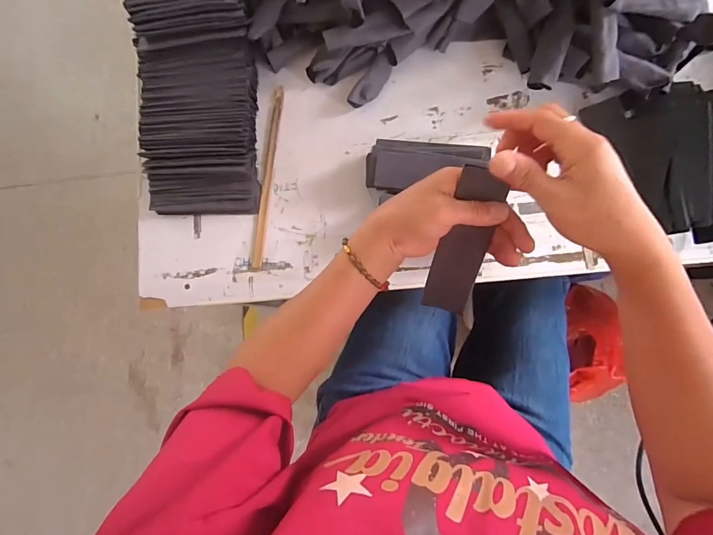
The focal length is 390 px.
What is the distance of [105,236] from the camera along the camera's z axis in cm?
140.0

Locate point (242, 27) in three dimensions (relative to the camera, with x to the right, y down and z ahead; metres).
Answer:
(-0.158, -0.330, 0.541)

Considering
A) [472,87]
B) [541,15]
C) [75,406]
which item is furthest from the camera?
[75,406]

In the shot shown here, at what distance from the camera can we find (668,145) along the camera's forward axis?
0.504 meters

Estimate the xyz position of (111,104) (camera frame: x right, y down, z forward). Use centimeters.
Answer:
(-83.5, -55.4, 133.7)

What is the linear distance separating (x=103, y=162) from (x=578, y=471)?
180.6cm

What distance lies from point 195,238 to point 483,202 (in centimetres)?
41.5

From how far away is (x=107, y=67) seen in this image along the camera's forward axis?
132.1cm

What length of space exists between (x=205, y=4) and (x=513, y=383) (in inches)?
27.07

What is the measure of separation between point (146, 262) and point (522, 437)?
0.560 m

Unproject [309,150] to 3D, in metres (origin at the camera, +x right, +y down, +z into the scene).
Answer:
(-0.069, -0.172, 0.574)

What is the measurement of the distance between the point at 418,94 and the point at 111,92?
4.065ft

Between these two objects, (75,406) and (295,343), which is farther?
(75,406)

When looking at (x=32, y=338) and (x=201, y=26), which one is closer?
(x=201, y=26)

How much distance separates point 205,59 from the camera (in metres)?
0.547

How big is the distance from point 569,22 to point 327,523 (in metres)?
0.613

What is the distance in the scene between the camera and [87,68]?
1.333 metres

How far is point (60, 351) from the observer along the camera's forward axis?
1.452m

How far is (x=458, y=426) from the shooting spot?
1.318 ft

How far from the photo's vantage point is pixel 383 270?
37.1 cm

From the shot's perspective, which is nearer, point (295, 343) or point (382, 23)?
point (295, 343)

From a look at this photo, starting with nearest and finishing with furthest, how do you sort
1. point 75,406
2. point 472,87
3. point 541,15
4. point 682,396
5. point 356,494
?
point 356,494, point 682,396, point 541,15, point 472,87, point 75,406

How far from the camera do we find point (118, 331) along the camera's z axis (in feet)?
4.587
